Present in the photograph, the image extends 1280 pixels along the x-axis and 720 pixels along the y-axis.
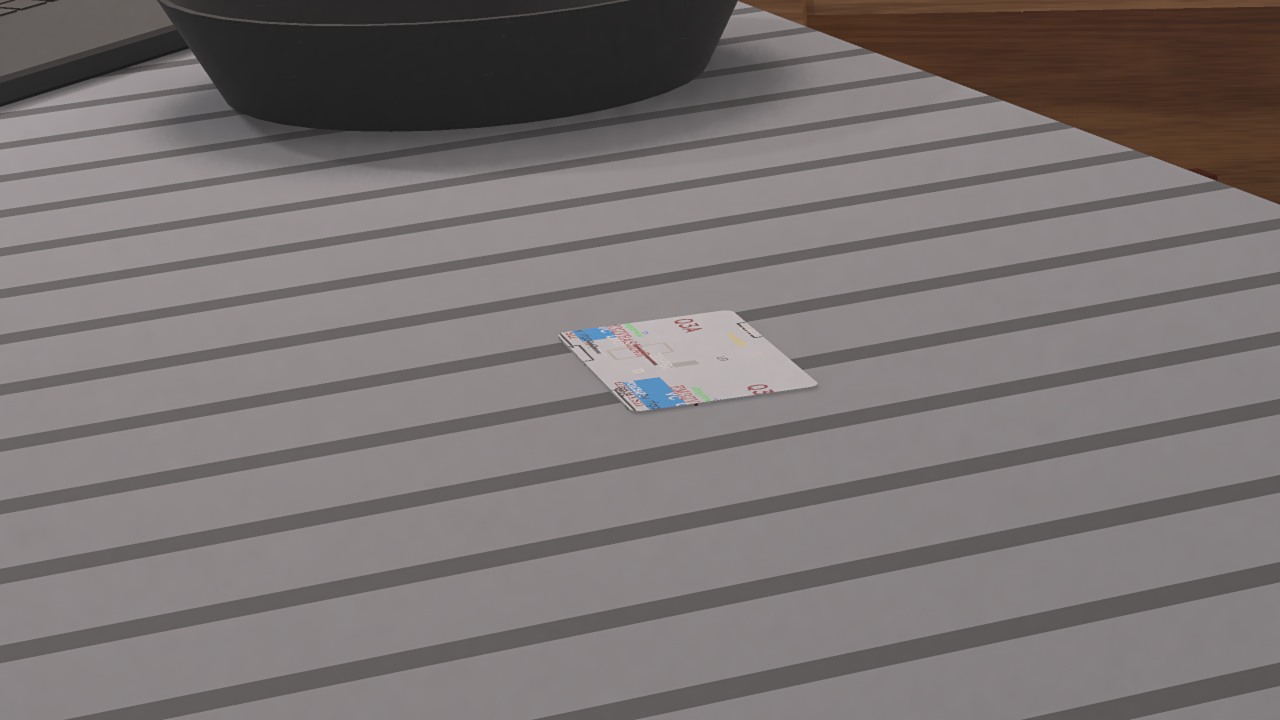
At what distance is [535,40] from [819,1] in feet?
4.247

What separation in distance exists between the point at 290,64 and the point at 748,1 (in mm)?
1279

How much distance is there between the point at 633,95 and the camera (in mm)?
1359

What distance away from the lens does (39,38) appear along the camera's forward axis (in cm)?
149.9

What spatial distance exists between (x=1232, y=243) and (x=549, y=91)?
0.315 meters

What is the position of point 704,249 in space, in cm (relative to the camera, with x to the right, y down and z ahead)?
(2.1, -3.5, 114.8)

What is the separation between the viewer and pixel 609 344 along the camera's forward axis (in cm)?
104.8

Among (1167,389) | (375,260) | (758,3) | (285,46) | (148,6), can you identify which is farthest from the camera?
(758,3)

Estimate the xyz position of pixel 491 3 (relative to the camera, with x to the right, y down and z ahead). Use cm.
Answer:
(-6.3, -15.0, 151.9)

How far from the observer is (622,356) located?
3.395ft

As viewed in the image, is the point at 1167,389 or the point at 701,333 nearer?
the point at 1167,389

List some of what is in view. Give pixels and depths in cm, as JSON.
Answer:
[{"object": "card", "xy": [685, 361], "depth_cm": 102.6}]

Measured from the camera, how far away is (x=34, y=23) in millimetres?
1532

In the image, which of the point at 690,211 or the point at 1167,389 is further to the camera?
the point at 690,211

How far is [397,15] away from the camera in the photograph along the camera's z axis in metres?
1.514

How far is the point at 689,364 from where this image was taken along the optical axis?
3.356 feet

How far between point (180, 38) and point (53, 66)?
7.8 cm

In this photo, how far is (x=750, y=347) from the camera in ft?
3.397
